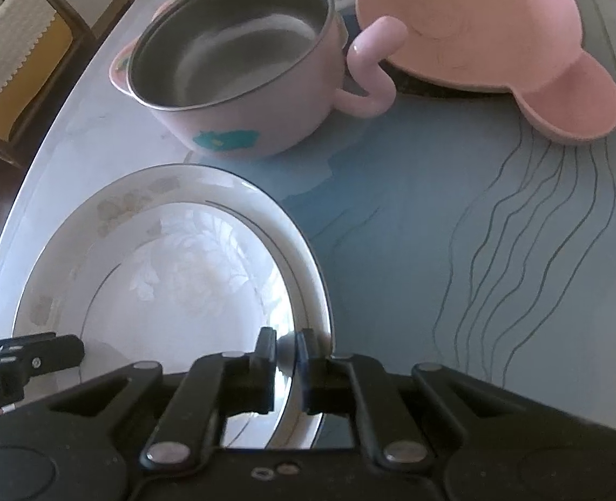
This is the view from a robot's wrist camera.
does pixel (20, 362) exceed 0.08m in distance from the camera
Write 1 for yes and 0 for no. 1
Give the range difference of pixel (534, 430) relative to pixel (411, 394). -0.025m
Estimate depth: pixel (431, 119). 0.223m
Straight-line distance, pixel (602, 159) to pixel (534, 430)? 0.204m
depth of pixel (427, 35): 0.242m
